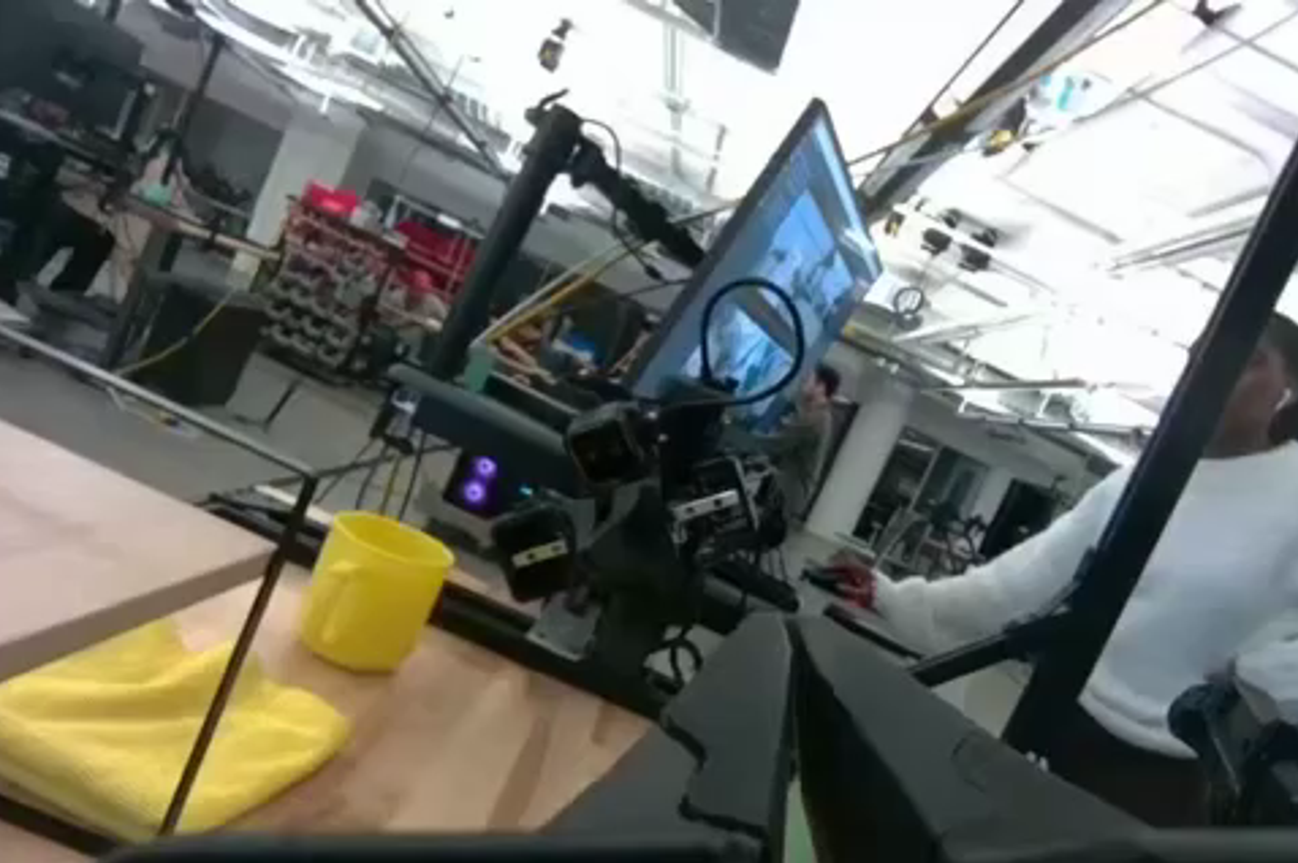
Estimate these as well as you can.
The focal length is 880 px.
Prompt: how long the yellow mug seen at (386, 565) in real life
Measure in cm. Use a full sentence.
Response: Tip to tip, the yellow mug seen at (386, 565) measures about 11.3 centimetres.

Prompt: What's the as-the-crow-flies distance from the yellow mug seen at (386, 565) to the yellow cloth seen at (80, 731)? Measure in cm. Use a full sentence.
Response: The yellow mug seen at (386, 565) and the yellow cloth seen at (80, 731) sit about 21.9 centimetres from each other.

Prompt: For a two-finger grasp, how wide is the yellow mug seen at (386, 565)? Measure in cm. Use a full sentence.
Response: The physical width of the yellow mug seen at (386, 565) comes out to 8.1 centimetres.

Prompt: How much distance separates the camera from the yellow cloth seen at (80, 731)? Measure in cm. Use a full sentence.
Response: From the lens, the yellow cloth seen at (80, 731) is about 38.5 centimetres away.

